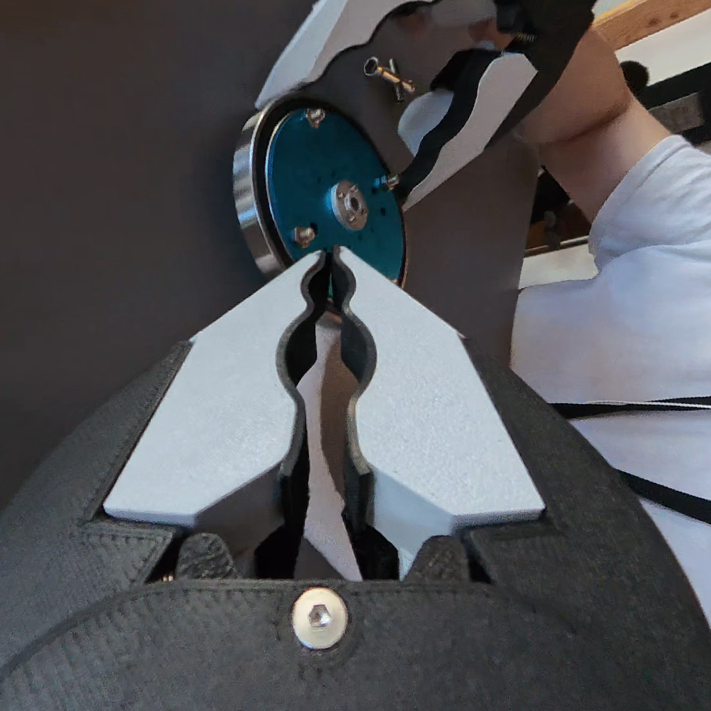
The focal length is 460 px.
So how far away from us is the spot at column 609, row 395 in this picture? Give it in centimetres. I'd say 34 centimetres.
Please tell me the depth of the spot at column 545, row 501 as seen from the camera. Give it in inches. 3 inches or so.
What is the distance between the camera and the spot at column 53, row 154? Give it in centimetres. About 12 centimetres.
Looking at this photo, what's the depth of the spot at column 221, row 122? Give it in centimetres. The depth is 16 centimetres.
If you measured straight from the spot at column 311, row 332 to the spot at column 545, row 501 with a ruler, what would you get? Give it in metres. ~0.06 metres
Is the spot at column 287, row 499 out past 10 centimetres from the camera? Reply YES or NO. NO
